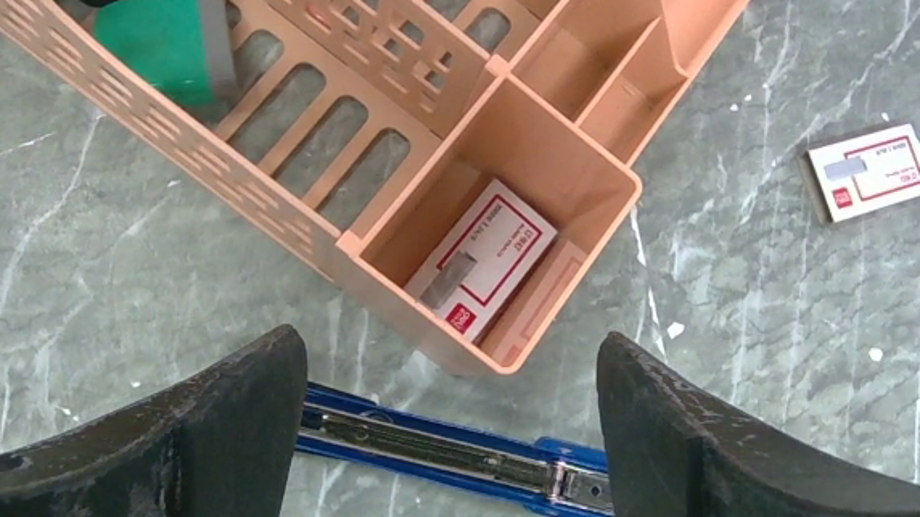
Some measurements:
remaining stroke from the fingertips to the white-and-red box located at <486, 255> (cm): 11.0
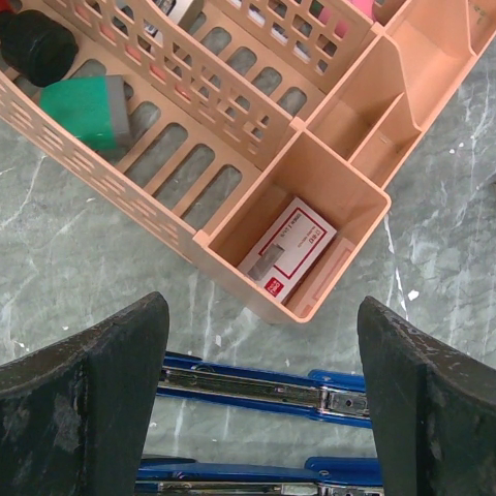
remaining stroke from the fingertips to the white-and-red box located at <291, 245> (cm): 11.1
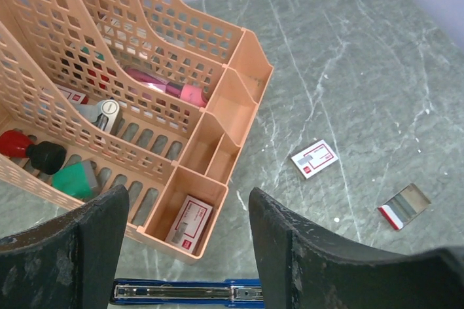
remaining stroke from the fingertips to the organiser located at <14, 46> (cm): 13.6
